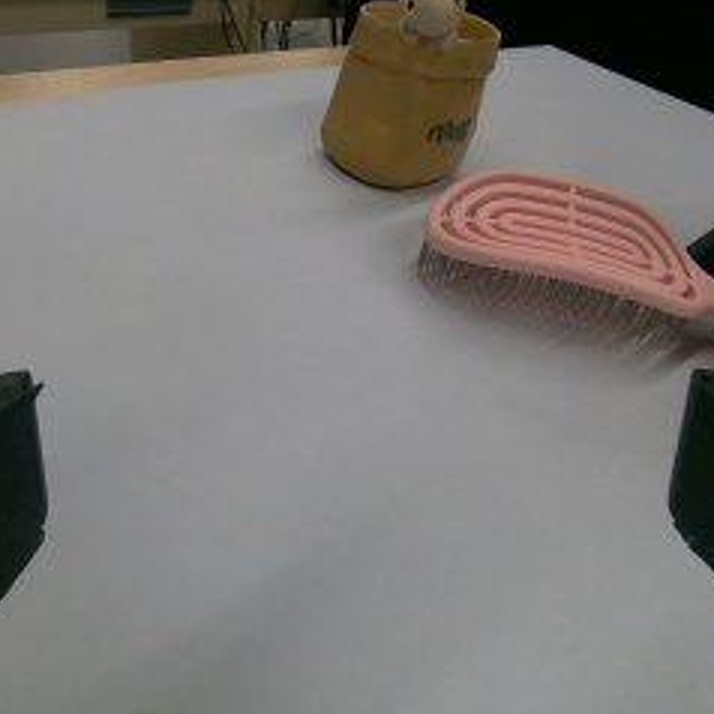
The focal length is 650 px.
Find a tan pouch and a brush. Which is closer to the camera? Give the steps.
Tan pouch: at (400, 121), depth ≈ 32.6 cm
Brush: at (547, 244), depth ≈ 27.1 cm
Depths: 27.1 < 32.6
Answer: brush
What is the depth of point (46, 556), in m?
0.164
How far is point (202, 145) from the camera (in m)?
0.360
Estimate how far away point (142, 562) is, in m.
0.166
